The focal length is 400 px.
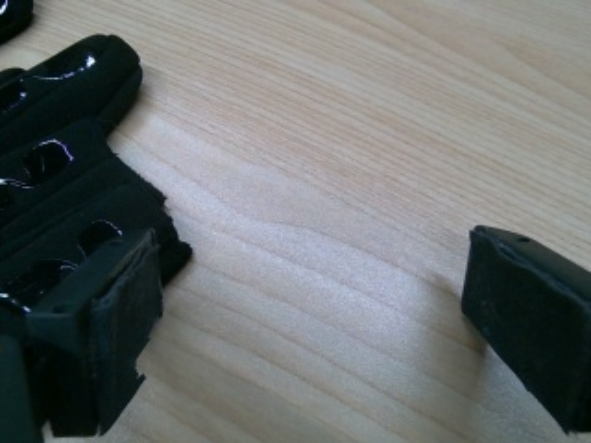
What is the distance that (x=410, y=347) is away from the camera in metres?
0.102

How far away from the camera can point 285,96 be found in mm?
141

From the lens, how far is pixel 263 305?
0.344 ft

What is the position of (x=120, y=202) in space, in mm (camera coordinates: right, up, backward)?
(-42, 5, -94)

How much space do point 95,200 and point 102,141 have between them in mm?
32

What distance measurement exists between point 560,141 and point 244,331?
120mm

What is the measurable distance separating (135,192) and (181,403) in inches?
2.07

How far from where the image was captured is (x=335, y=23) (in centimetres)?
16.2

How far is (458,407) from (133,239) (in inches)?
3.30

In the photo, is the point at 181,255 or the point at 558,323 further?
the point at 181,255

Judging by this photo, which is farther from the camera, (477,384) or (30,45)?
(30,45)

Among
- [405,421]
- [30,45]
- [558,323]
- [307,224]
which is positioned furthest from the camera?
[30,45]

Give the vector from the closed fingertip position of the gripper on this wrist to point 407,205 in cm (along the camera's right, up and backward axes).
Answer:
(3.0, 1.1, -0.9)

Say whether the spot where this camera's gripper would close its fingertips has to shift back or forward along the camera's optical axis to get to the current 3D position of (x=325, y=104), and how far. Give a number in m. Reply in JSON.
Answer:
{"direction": "forward", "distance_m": 0.027}

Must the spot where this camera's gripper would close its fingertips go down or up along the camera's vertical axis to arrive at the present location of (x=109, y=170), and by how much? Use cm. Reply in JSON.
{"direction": "up", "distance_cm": 2.1}

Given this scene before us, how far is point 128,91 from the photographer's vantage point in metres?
0.130

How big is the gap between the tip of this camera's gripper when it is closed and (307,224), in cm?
0.7

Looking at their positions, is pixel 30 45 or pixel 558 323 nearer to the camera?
pixel 558 323

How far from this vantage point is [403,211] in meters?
0.121

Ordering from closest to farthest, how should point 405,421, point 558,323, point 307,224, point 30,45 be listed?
point 558,323
point 405,421
point 307,224
point 30,45

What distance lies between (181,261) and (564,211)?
0.113 m

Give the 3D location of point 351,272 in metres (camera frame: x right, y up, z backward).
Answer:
(0.015, -0.014, -0.111)

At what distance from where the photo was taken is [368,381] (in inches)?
3.84

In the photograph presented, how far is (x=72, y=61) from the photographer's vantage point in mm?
123

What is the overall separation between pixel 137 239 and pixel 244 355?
0.040m

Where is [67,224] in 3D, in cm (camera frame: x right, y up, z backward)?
(-5.3, -0.1, -9.0)

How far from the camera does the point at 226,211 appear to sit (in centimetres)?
11.7
